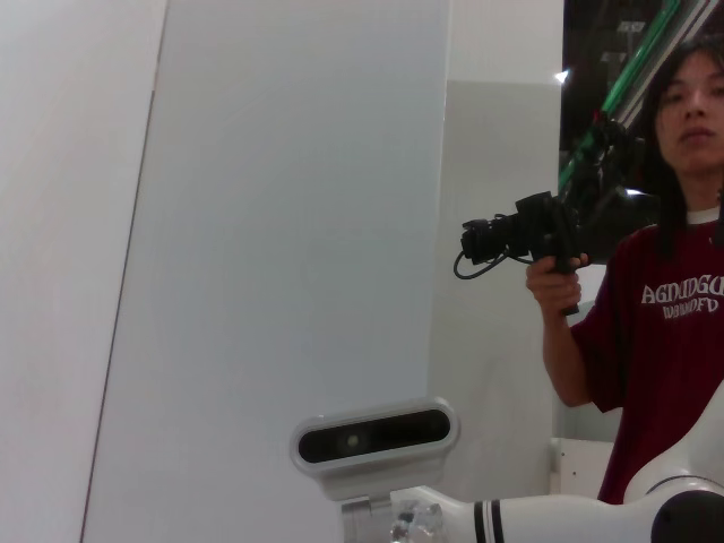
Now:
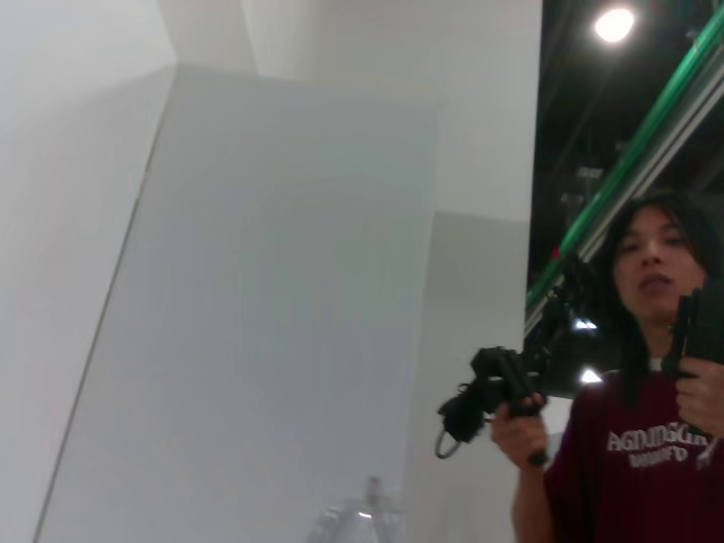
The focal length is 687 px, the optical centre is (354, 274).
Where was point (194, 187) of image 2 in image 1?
[206, 74]
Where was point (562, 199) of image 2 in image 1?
[603, 59]
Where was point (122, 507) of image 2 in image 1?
[174, 378]
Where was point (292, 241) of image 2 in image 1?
[307, 121]
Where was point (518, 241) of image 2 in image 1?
[550, 105]
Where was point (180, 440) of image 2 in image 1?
[219, 317]
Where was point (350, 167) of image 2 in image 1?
[359, 39]
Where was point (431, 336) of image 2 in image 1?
[464, 211]
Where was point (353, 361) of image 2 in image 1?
[375, 234]
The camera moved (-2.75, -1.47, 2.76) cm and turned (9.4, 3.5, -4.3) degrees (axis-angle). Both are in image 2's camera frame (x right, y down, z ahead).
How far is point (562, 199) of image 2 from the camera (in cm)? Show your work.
In image 1: (603, 59)
Lens distortion: small
With the camera's turn undone = (603, 59) rotated by (-9.4, -3.5, 4.3) degrees = (559, 197)
Disparity in x = 559 - 562 = -3 px, too small to triangulate
Depth by eye ~ 540.2 cm
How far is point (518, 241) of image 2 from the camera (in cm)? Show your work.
In image 1: (550, 105)
Lens distortion: small
With the camera's turn undone = (550, 105) rotated by (-9.4, -3.5, 4.3) degrees = (509, 235)
Disparity in x = 509 - 518 = -9 px, too small to triangulate
Depth by eye ~ 208.4 cm
